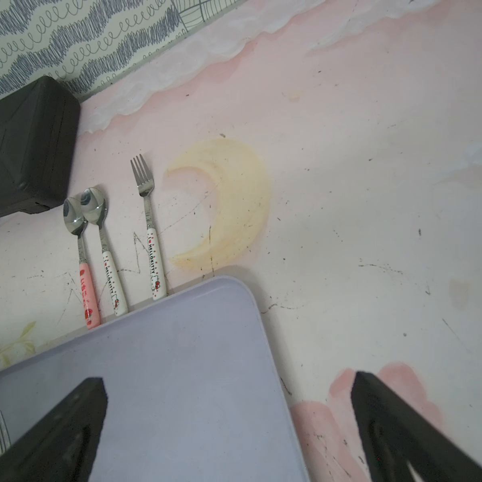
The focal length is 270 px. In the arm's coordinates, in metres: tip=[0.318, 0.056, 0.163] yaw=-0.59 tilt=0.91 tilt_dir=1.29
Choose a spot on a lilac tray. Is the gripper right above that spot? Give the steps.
Lilac tray: pixel (198, 422)
Spot straight below the gripper: (292, 370)
Offset right in the image: about -0.085 m
Offset up in the image: about -0.041 m
Image right, in the arm's axes = (cos(yaw), sin(yaw)) = (cos(-0.59), sin(-0.59)) = (0.831, -0.556)
Image up, in the arm's axes = (-sin(yaw), cos(yaw)) = (0.556, 0.831)
Move = offset right * image right + offset up * image up = -0.085 * (0.831, -0.556) + (-0.041) * (0.556, 0.831) = (-0.093, 0.013) m
Goal = tip + move = (0.318, 0.056) + (-0.093, 0.013) = (0.225, 0.069) m
Length of the move = sqrt((-0.093)^2 + 0.013^2) = 0.094 m
Lined up (within 0.02 m)? 0.094 >= 0.02, so no
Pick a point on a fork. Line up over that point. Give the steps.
Fork: pixel (145, 181)
Spot straight below the gripper: (292, 370)
Offset right in the image: about -0.172 m
Offset up in the image: about 0.206 m
Image right, in the arm's axes = (cos(yaw), sin(yaw)) = (cos(-0.59), sin(-0.59)) = (0.831, -0.556)
Image up, in the arm's axes = (-sin(yaw), cos(yaw)) = (0.556, 0.831)
Move = offset right * image right + offset up * image up = -0.172 * (0.831, -0.556) + 0.206 * (0.556, 0.831) = (-0.028, 0.267) m
Goal = tip + move = (0.318, 0.056) + (-0.028, 0.267) = (0.290, 0.323) m
Length of the move = sqrt((-0.028)^2 + 0.267^2) = 0.268 m
Lined up to begin with (within 0.02 m)? 0.268 >= 0.02, so no
